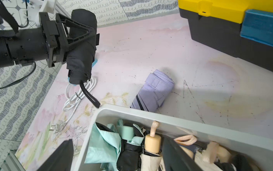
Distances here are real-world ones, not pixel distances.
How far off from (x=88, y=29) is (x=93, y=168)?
0.905ft

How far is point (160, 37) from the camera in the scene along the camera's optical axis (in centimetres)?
49.6

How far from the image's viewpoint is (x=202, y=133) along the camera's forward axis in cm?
20.5

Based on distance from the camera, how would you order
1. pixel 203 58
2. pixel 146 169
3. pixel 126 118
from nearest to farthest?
pixel 146 169
pixel 126 118
pixel 203 58

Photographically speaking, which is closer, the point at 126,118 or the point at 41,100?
the point at 126,118

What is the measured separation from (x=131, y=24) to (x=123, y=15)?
0.253ft

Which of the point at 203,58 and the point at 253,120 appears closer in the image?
the point at 253,120

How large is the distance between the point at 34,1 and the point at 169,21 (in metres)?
0.445

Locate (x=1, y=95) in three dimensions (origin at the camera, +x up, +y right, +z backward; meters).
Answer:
(-0.047, -0.620, -0.513)

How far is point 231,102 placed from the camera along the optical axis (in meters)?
0.336

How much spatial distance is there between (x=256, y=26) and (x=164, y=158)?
26.7 cm

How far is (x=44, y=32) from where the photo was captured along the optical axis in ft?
0.624

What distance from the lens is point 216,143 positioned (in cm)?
22.1

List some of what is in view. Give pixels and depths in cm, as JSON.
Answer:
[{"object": "storage box", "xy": [133, 112], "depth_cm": 25.1}, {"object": "black umbrella", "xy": [82, 55], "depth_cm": 25.0}]

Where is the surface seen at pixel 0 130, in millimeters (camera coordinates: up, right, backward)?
(-196, -631, -528)

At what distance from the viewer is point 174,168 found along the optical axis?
8.8 centimetres

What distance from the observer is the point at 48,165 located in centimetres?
6.6

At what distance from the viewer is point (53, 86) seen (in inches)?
25.74
